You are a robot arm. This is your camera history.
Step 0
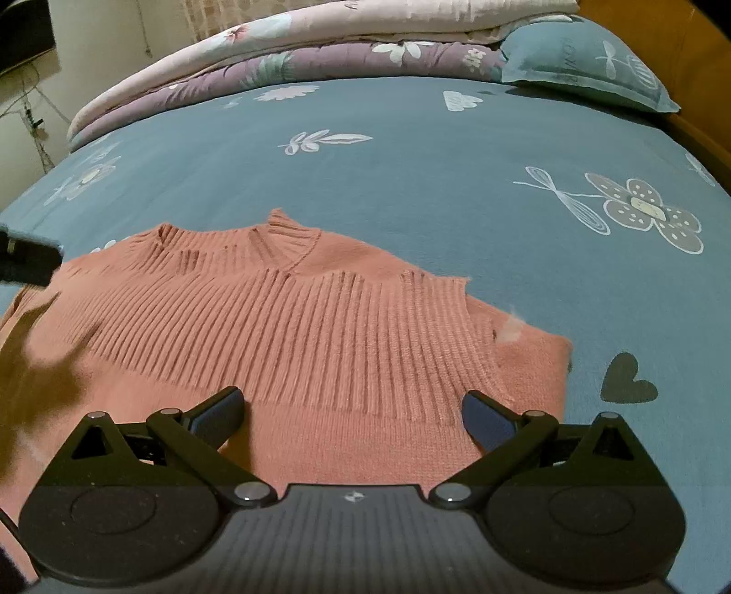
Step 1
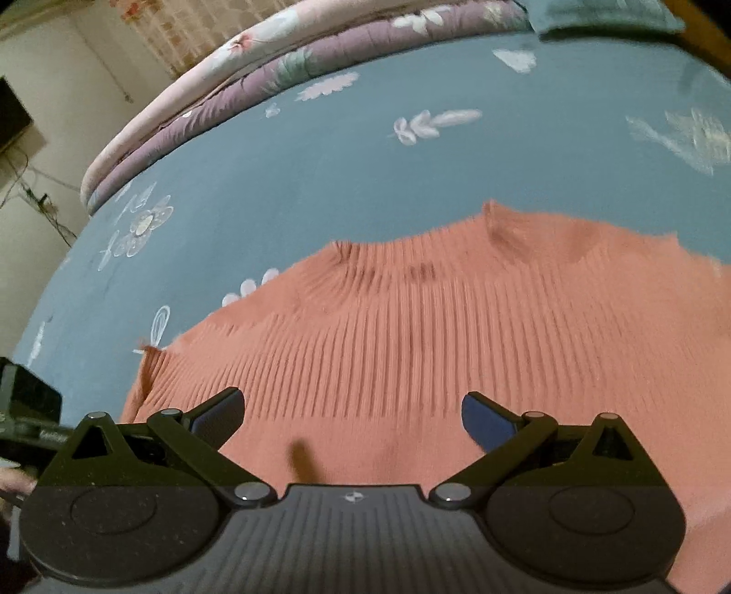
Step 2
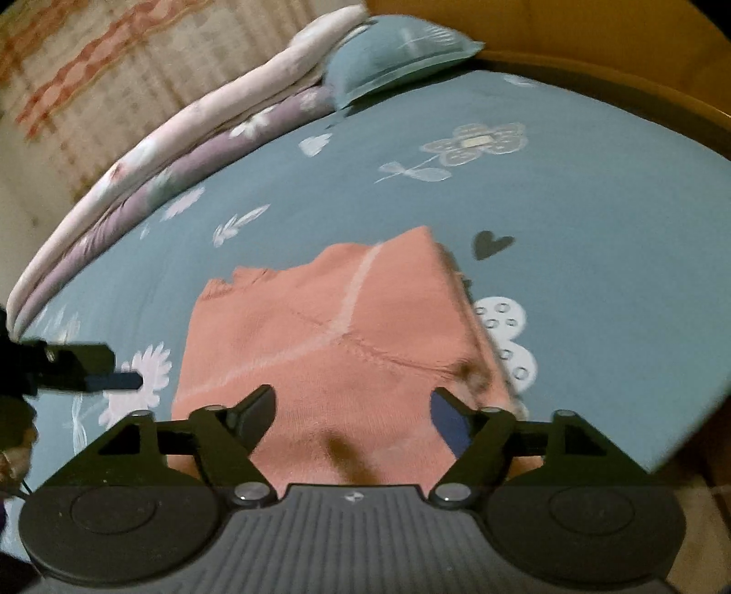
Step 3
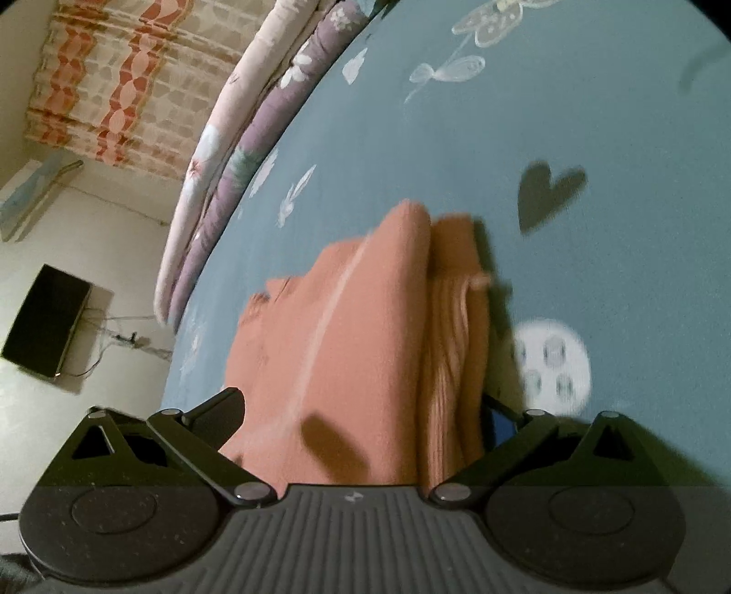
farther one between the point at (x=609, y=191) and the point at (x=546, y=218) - the point at (x=546, y=218)
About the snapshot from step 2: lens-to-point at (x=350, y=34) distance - 28.8 inches
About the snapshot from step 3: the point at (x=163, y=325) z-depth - 63.6 inches
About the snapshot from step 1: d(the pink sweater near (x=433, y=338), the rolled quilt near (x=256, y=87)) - 34.6 inches
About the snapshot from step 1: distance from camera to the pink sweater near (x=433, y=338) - 7.4 inches
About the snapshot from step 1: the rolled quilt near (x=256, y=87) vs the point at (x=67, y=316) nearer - the point at (x=67, y=316)
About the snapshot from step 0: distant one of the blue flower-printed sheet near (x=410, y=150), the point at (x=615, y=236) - the blue flower-printed sheet near (x=410, y=150)
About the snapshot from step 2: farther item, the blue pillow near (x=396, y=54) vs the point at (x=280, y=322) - the blue pillow near (x=396, y=54)
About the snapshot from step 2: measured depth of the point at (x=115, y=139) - 70.9 inches
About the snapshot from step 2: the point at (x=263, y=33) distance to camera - 66.7 inches
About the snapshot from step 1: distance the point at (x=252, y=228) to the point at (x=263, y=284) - 4.5 inches
